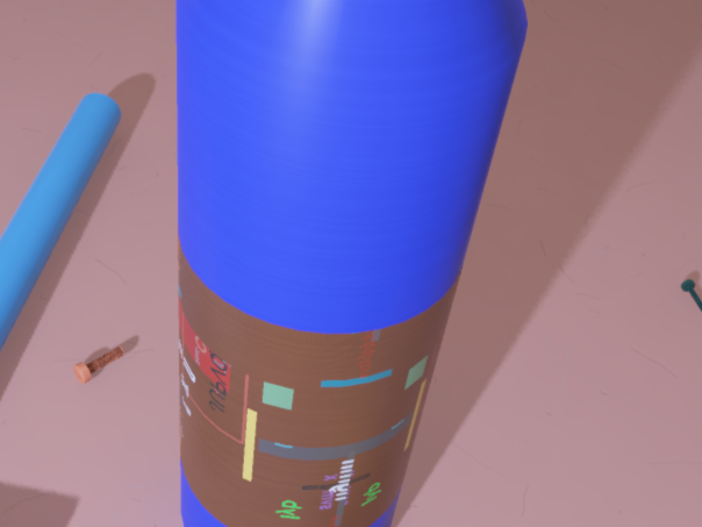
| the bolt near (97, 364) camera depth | 434 mm |
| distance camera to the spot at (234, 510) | 337 mm |
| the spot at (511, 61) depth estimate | 230 mm |
